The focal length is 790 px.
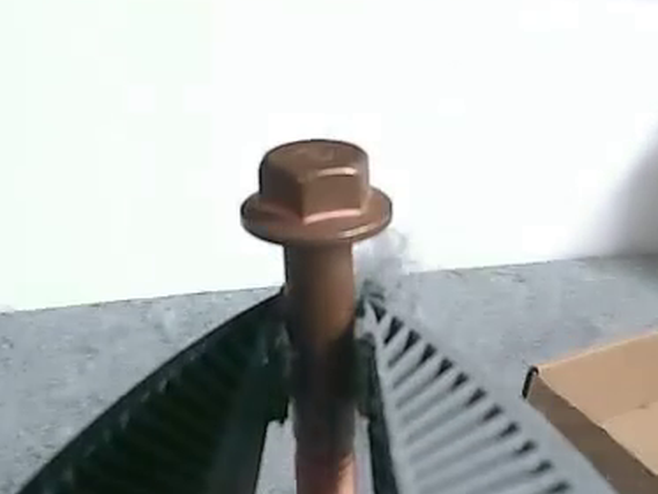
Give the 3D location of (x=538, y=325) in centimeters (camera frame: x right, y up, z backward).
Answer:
(15.8, -5.9, -60.5)

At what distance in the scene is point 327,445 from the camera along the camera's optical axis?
13.8 cm

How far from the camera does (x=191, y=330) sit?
0.545m

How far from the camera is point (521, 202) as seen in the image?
2.226 feet

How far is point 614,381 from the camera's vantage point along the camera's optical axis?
490 millimetres

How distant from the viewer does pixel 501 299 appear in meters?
0.639

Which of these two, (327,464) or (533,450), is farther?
(327,464)

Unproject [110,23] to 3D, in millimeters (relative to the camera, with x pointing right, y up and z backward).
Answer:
(-138, 140, -493)

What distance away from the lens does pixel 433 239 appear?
65.9 cm

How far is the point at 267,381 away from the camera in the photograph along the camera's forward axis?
11.7cm

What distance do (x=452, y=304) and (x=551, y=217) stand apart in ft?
0.475

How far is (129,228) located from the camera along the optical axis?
555 millimetres

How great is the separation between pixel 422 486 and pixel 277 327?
0.140ft

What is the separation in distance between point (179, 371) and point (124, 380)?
38.7 cm

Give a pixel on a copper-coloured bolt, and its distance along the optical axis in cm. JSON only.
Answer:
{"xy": [318, 304], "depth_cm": 12.4}

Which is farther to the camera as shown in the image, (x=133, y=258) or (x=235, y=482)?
(x=133, y=258)

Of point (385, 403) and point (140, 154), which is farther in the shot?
point (140, 154)

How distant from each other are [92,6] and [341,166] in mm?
418
